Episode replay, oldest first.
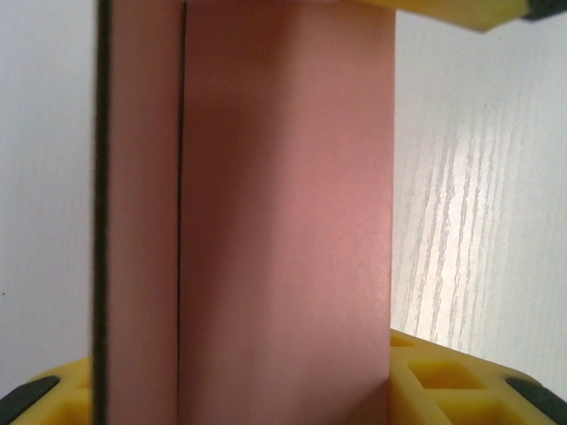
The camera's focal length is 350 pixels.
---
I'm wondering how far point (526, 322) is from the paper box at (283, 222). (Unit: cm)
16.0 cm
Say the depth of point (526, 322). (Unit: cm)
16.2 cm
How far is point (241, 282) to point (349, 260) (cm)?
2.0 cm
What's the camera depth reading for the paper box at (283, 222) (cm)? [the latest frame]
6.3 cm
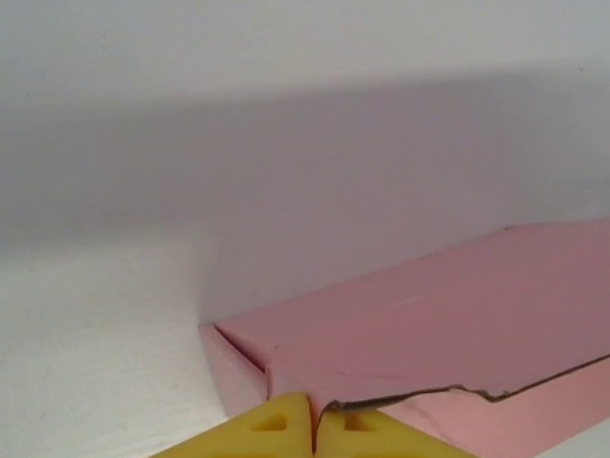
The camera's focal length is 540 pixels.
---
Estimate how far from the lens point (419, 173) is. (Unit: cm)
24.5 cm
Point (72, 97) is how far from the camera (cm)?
19.7 cm
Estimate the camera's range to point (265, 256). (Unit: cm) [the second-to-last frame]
6.2 cm
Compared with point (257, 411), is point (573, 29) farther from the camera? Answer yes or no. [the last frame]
yes
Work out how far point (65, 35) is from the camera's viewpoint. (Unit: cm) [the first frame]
17.4 cm
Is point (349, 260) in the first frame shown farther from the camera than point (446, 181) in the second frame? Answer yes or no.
no
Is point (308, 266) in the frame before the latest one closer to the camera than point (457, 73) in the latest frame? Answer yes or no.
yes
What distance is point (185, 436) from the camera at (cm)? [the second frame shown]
21.0 cm
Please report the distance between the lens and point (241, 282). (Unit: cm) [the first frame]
6.2 cm
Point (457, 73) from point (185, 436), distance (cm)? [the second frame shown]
19.8 cm
